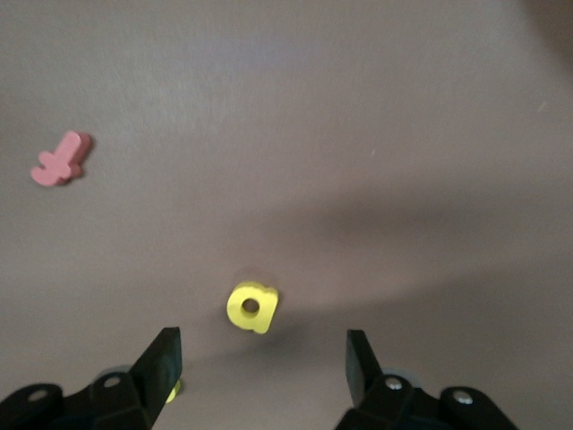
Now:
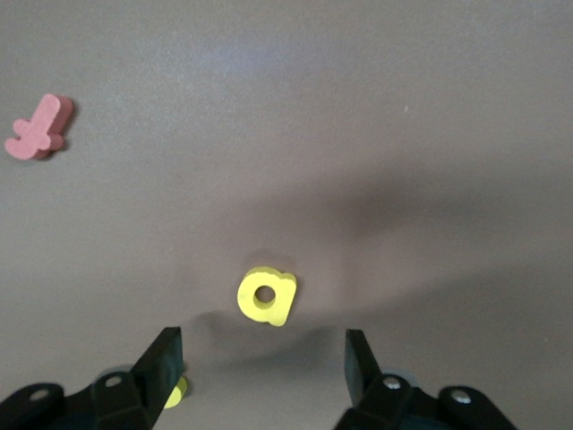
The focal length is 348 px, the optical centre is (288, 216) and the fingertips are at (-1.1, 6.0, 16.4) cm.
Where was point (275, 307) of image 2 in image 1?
[259, 317]
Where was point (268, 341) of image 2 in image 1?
[253, 346]
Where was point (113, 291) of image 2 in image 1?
[117, 299]
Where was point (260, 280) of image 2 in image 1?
[247, 294]
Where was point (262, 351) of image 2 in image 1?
[248, 354]
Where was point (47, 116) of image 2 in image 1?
[68, 149]
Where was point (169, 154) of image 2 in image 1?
[172, 183]
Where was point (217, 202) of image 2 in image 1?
[212, 224]
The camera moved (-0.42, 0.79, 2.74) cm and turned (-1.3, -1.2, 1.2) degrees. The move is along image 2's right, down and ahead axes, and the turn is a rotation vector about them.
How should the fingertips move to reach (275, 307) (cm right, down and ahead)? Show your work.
Match in image 1: (259, 317)
Lens distortion: small
With the camera's turn undone = (259, 317) rotated by (1.3, 1.2, -1.2) degrees = (269, 309)
Parallax in x = 269 - 275 = -6 px, too small to triangulate
Estimated depth ≈ 15.8 cm
Right of the camera = (x - centre x) · depth / focal length = (275 - 288) · 15.8 / 348 = -0.6 cm
Down from the camera = (y - centre y) · depth / focal length = (307 - 216) · 15.8 / 348 = 4.1 cm
Offset = (right, down, depth) - fingertips = (-0.6, 4.1, 15.8) - (-1.1, 6.0, 16.4) = (0.5, -1.9, -0.6) cm
Between the fingers? no
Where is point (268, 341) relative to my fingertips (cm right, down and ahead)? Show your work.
Match in image 1: (253, 346)
Lens distortion: small
With the camera's turn undone = (253, 346) rotated by (1.3, 1.2, -1.2) degrees = (263, 337)
Parallax in x = 263 - 268 = -5 px, too small to triangulate
Estimated depth ≈ 17.0 cm
Right of the camera = (x - centre x) · depth / focal length = (268 - 288) · 17.0 / 348 = -1.0 cm
Down from the camera = (y - centre y) · depth / focal length = (341 - 216) · 17.0 / 348 = 6.1 cm
Offset = (right, down, depth) - fingertips = (-1.0, 6.1, 17.0) - (-1.1, 6.0, 16.4) = (0.1, 0.1, 0.6) cm
Between the fingers? maybe
